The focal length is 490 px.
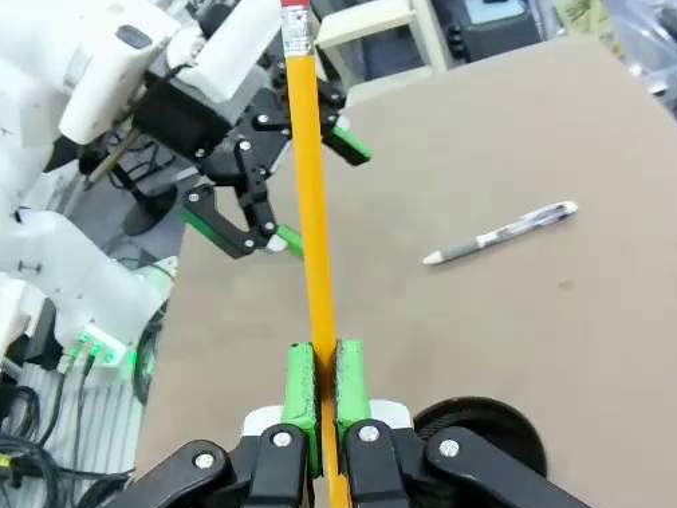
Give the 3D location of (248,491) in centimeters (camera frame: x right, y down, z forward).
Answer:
(-1.8, 4.8, 9.0)

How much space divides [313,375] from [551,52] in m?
0.583

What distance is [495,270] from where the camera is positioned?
0.390 meters

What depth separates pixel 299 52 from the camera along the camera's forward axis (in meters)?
0.107

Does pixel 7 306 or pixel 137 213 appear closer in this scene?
pixel 7 306

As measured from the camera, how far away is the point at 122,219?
2.396 meters

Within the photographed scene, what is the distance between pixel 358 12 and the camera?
1401mm

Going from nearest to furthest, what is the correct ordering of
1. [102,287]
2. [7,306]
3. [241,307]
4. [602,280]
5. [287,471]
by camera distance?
[287,471], [602,280], [241,307], [102,287], [7,306]

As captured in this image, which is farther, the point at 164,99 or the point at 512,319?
the point at 512,319

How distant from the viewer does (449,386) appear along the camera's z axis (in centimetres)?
34.2

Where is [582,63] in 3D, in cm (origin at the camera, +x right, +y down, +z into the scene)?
(29.8, -23.2, 51.0)

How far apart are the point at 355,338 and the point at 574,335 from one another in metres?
0.177

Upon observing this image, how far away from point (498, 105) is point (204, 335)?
1.346 feet

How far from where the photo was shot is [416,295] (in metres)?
0.405

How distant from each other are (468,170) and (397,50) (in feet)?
6.773

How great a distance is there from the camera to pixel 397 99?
23.86 inches

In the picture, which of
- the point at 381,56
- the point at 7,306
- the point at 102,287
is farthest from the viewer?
the point at 381,56

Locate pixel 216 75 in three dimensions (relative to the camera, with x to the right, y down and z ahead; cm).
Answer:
(-5.9, -8.8, 22.4)

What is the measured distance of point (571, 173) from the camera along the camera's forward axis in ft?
1.373

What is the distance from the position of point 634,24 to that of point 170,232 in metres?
2.309

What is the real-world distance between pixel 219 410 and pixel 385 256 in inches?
8.12

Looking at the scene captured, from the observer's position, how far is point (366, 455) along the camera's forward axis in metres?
0.093
